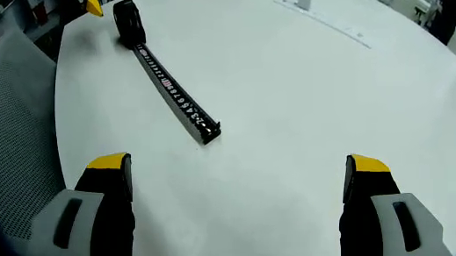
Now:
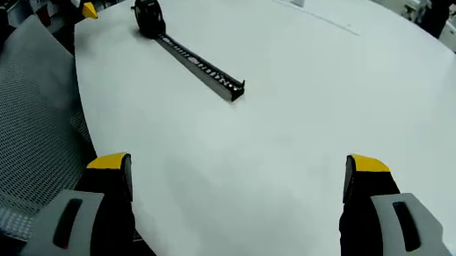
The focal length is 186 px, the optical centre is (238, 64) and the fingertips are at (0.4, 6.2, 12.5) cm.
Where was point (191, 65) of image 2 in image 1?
[164, 88]
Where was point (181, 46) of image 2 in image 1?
[157, 62]
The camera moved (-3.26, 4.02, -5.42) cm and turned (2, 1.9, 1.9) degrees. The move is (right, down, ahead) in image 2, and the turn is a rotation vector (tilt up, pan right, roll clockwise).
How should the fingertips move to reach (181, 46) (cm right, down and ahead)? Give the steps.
Match in image 1: (157, 62)
Lens distortion: too large to triangulate
Depth by eye ≈ 32.5 cm
Right of the camera ≈ -10.4 cm
Down from the camera ≈ -3.4 cm
Offset = (right, down, depth) - fingertips = (-10.4, -3.4, 32.5) - (0.4, 6.2, 12.5) = (-10.8, -9.6, 20.0) cm
Would the fingertips close on that exact spot? no
